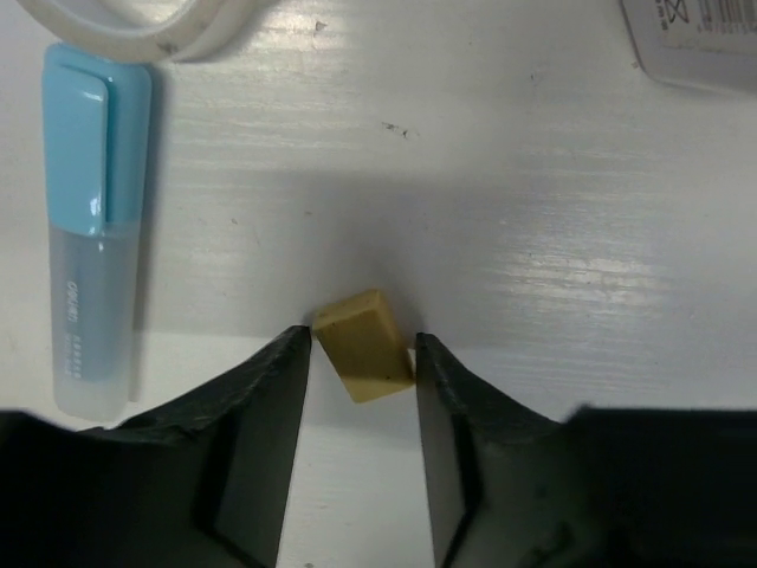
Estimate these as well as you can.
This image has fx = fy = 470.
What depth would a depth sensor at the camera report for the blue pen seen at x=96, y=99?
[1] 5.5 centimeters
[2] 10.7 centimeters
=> 2
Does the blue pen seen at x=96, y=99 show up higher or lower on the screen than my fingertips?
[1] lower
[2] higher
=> 2
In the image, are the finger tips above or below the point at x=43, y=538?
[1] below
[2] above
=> 2
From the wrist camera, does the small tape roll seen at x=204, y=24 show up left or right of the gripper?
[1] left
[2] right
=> 1
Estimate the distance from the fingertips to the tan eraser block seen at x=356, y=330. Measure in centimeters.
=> 1.0 centimeters.
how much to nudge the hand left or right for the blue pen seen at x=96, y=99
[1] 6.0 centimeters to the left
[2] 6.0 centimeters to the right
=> 1
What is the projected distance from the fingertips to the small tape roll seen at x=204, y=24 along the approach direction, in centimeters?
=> 2.3 centimeters.
